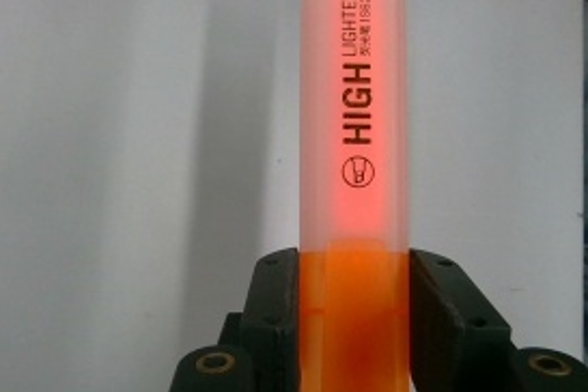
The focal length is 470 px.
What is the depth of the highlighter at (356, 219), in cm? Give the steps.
Real span ~ 2.0 cm
Edge pixels: (300, 219), (406, 219)
Apparent span = 406 - 300 = 106 px
Distance = focal length * real span / apparent span = 470 * 2.0 / 106 = 8.9 cm
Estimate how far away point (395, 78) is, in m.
0.09
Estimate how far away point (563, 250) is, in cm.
19.6
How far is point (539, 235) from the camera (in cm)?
19.5
